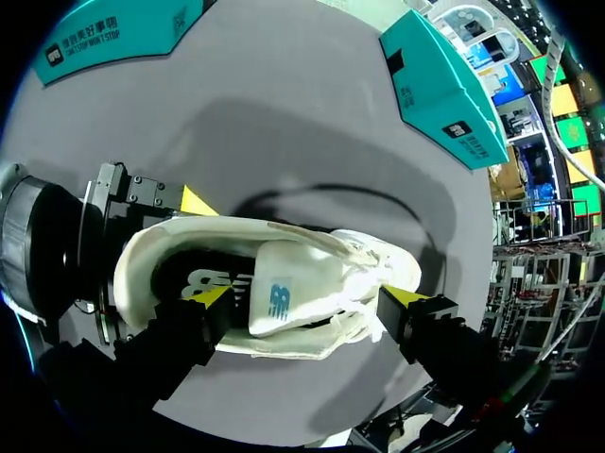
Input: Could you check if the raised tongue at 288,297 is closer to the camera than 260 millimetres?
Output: yes
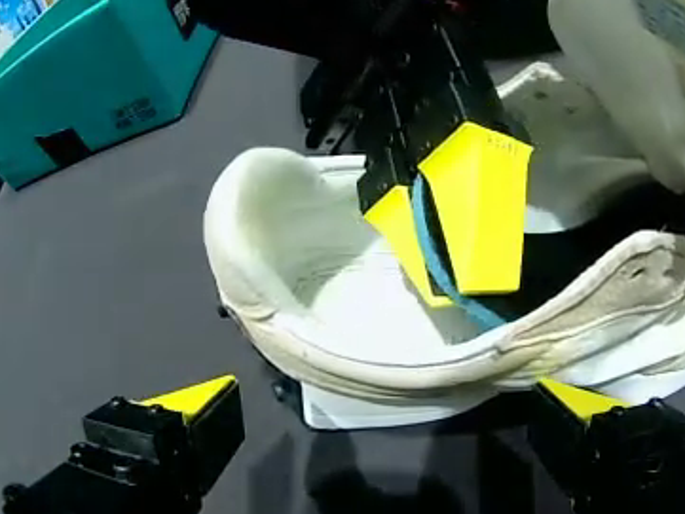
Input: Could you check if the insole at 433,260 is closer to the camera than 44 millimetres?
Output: no
